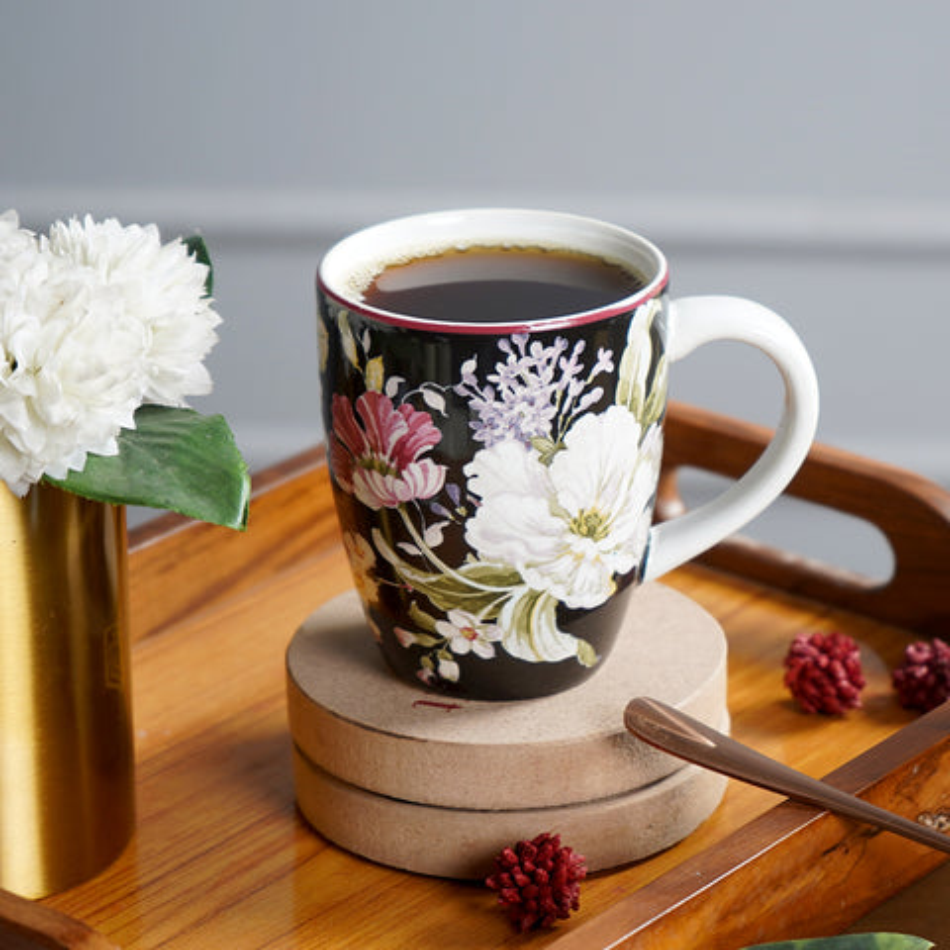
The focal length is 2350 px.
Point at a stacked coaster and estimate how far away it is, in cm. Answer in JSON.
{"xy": [501, 751], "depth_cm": 57.2}
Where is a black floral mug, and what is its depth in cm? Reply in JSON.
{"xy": [519, 448], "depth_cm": 54.8}
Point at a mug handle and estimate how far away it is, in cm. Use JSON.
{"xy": [778, 450], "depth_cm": 59.5}
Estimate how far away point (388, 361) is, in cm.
55.0
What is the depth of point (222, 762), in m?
0.636
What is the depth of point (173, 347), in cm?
55.3
